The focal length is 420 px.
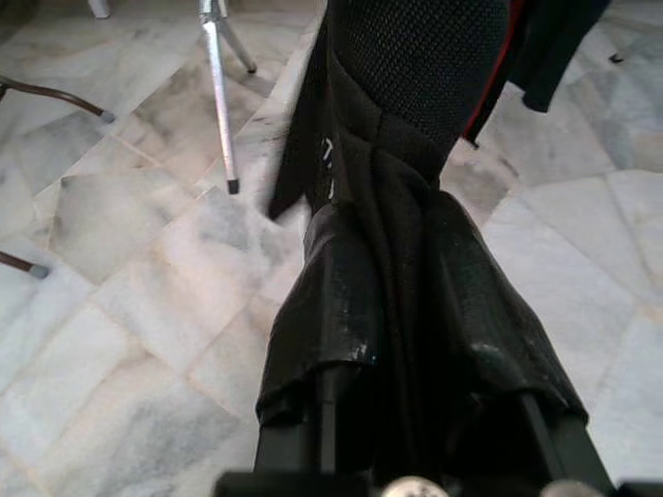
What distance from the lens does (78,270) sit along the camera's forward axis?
891 millimetres

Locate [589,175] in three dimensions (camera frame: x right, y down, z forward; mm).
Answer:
(624, -170, 1004)

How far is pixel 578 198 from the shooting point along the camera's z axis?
969 mm

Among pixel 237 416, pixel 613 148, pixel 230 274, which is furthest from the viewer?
pixel 613 148

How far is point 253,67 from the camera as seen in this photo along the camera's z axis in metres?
1.227

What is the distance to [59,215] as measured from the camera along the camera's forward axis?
38.02 inches

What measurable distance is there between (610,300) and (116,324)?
3.236 ft

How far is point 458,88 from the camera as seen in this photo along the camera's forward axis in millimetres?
82

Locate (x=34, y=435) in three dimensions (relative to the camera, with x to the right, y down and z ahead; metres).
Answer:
(-0.512, 0.328, 0.732)

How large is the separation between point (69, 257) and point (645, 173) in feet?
4.400

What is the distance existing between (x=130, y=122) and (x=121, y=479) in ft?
2.822

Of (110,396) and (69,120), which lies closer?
(110,396)

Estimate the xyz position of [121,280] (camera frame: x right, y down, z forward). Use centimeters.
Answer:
(-43.5, 7.1, 87.9)

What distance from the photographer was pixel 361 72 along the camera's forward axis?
0.083 m

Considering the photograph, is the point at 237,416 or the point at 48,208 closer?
the point at 237,416

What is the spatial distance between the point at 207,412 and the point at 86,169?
0.687m

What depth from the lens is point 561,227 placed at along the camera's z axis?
92.7cm

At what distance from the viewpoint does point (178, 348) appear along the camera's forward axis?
0.804 metres

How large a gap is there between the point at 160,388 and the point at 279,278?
301mm

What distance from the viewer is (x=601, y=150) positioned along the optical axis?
104.7 cm

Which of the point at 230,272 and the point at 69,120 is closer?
the point at 230,272

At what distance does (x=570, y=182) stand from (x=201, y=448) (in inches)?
38.24

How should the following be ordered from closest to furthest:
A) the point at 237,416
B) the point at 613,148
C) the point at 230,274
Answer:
the point at 237,416 → the point at 230,274 → the point at 613,148
